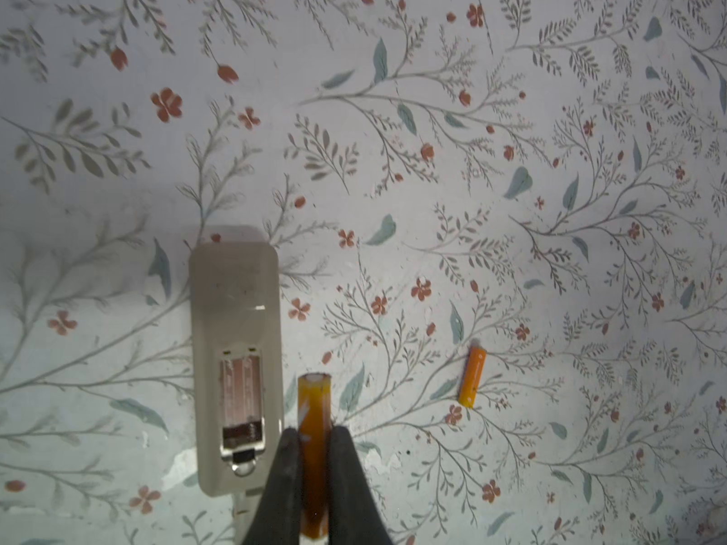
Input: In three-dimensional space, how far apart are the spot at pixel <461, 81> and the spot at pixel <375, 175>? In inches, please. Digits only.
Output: 4.0
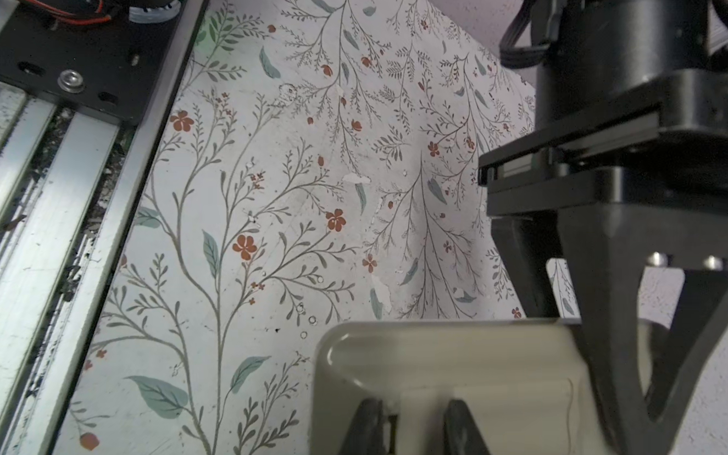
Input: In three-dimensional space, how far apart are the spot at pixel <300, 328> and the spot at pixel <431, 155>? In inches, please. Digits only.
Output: 9.1
